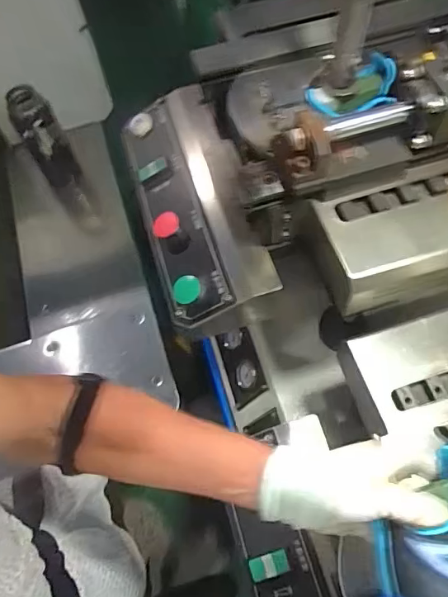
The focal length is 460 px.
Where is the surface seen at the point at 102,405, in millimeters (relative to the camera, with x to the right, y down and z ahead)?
(-107, 93, 415)

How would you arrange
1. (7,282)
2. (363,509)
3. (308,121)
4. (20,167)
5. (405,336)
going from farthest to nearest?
(7,282) → (20,167) → (405,336) → (308,121) → (363,509)

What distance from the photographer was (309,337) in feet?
2.708

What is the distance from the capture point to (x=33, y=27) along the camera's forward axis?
3.290 ft

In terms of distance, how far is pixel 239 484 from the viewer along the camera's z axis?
38.7 cm

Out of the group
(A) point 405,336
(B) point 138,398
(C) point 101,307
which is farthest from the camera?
(C) point 101,307

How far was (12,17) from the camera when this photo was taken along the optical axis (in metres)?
0.990

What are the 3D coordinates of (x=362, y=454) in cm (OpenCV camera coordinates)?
(11.6, 13.0, 39.1)

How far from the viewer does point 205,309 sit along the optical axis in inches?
25.18

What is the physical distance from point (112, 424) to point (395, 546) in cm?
25.0

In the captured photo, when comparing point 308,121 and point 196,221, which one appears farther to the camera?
point 196,221

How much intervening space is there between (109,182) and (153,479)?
88.9cm

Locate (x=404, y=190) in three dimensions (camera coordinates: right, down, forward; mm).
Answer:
(228, -136, 576)

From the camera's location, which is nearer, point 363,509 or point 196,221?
point 363,509

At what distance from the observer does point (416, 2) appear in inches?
28.09

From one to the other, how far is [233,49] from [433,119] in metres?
0.306

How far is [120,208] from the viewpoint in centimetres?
116.8

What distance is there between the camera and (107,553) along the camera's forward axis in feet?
1.784

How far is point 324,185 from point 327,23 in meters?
0.312

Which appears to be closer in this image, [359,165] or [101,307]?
[359,165]

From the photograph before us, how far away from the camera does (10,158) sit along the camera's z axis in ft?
3.525

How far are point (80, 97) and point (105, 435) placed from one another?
991 mm

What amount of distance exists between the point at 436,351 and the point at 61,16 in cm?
96.4
